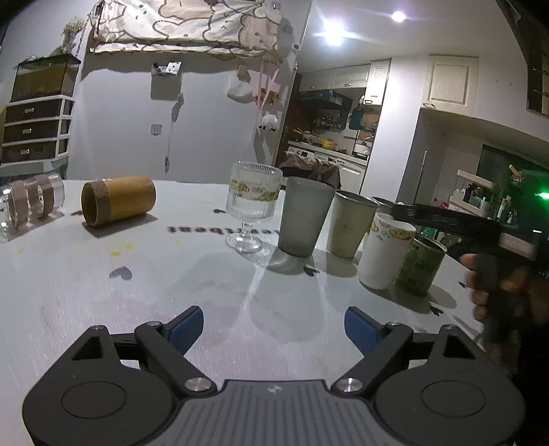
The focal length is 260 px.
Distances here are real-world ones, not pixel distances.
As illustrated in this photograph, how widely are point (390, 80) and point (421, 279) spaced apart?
2175 millimetres

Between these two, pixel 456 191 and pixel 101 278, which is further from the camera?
pixel 456 191

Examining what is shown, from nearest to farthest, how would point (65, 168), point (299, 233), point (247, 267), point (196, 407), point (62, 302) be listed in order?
point (196, 407) < point (62, 302) < point (247, 267) < point (299, 233) < point (65, 168)

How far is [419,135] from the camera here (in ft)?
5.232

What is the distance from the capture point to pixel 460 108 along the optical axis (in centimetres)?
116.8

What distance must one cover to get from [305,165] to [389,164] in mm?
887

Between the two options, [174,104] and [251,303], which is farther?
[174,104]

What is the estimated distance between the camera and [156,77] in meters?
0.914

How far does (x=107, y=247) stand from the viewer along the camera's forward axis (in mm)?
294

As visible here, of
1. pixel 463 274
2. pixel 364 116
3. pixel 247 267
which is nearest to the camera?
pixel 247 267

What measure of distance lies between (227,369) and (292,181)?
0.269 m

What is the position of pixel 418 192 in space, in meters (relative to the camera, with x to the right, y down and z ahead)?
(1.192, -0.485, 1.842)

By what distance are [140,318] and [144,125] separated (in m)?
1.160

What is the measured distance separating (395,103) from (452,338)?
2.253 m

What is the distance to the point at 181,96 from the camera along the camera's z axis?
101.8cm

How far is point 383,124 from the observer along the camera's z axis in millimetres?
1862

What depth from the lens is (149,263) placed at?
0.941 ft

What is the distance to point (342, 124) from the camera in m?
2.926

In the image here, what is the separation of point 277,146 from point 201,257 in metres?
1.179

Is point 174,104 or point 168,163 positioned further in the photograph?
point 168,163

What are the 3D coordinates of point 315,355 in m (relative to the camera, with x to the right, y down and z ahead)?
(0.038, 0.095, 0.218)

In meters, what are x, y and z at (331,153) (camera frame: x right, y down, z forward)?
(0.618, -1.037, 2.559)

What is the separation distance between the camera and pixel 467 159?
5.154 ft
